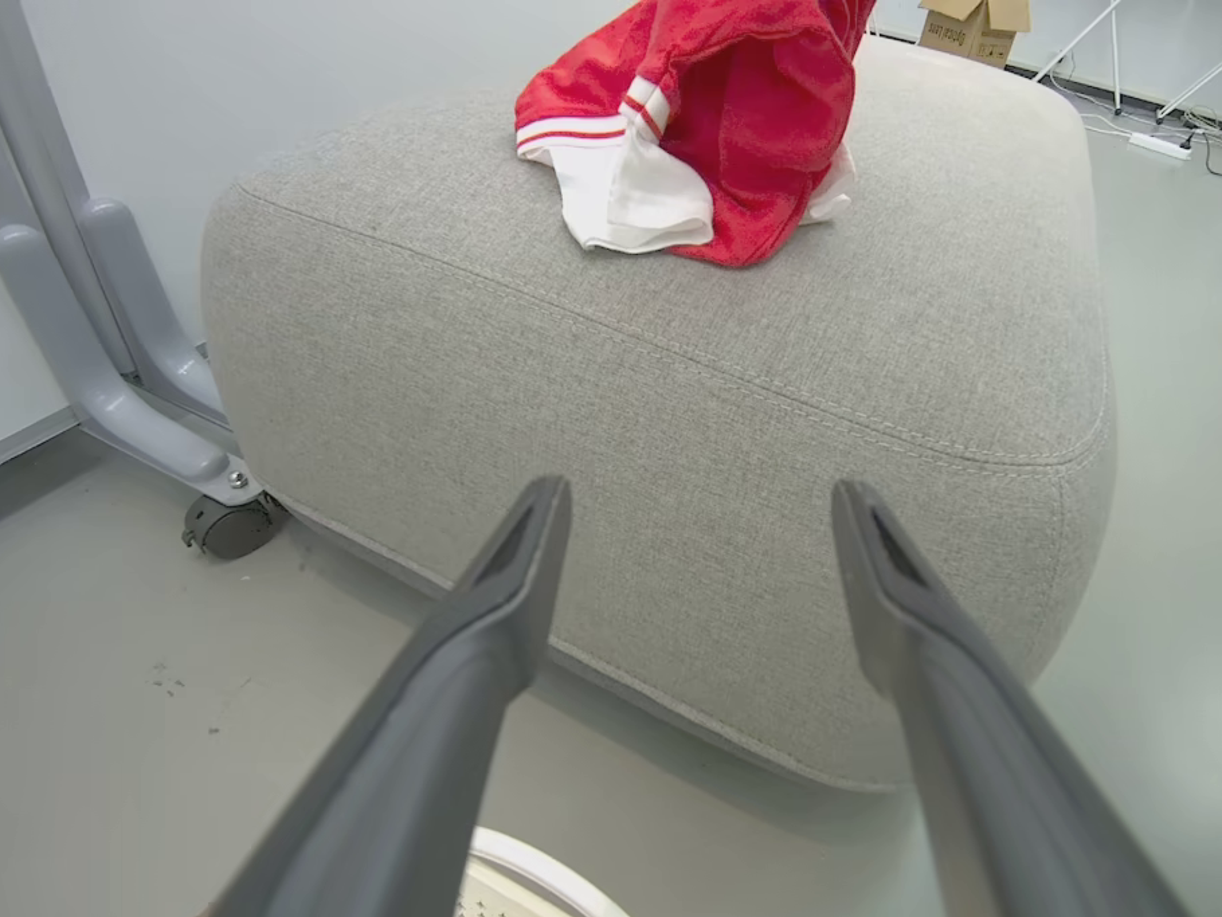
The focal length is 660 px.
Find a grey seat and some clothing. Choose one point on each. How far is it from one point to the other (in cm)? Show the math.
Grey seat: pixel (696, 375), depth ≈ 29.6 cm
Clothing: pixel (708, 128), depth ≈ 30.7 cm
Difference in the image plane ≈ 11.9 cm
Depth difference = 30.7 − 29.6 = 1.1 cm
Straight-line distance = √(difference in the image plane² + depth difference²) = √(11.9² + 1.1²) = 12.0 cm
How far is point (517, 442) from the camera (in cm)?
32.7
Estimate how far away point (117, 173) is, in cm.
52.4
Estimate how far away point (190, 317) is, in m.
0.622
